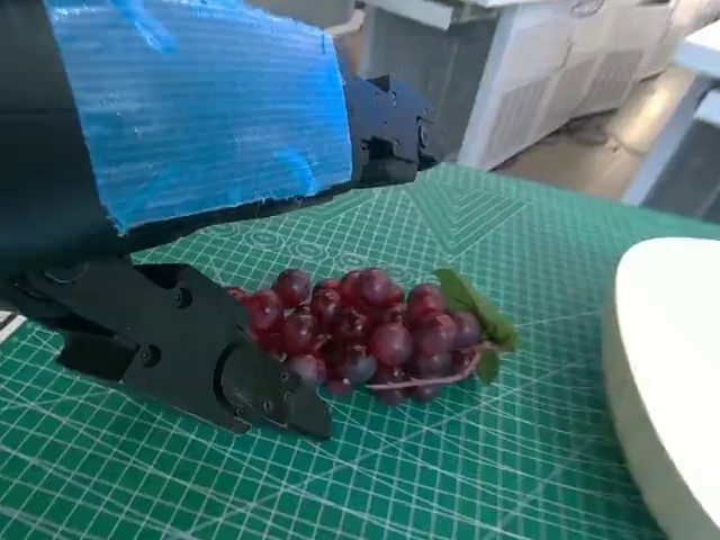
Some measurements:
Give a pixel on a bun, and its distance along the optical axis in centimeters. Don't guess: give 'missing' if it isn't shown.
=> missing
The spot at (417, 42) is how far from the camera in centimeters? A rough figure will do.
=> 149
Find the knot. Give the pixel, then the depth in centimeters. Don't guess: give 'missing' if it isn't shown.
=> missing
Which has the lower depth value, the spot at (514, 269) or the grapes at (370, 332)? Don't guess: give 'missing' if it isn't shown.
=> grapes at (370, 332)
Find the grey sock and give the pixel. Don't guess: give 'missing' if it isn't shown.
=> missing
